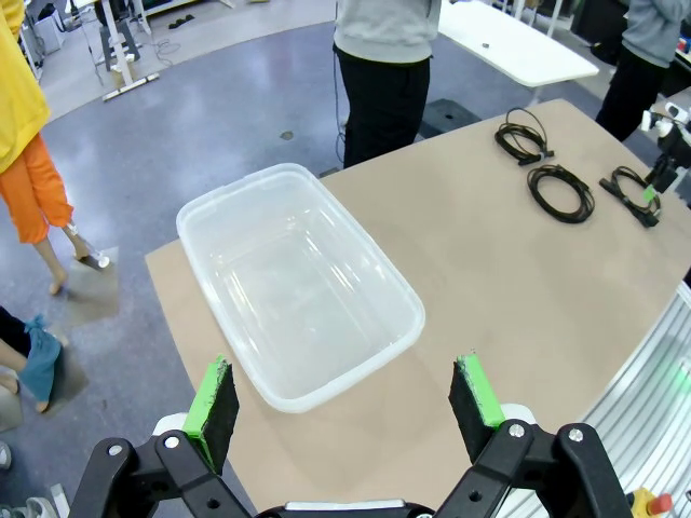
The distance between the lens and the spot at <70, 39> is 344 centimeters.
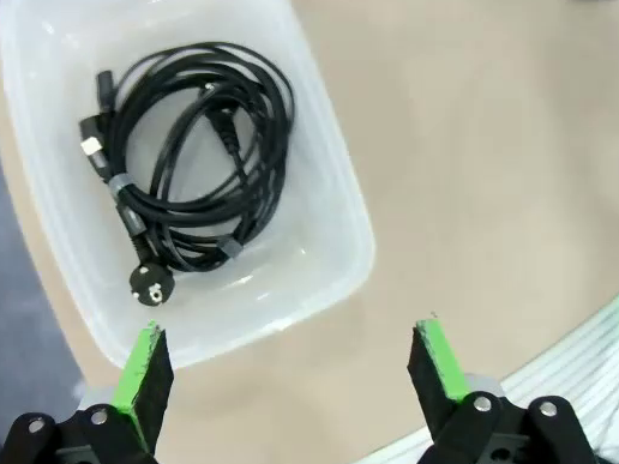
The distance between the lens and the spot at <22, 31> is 26 centimeters.
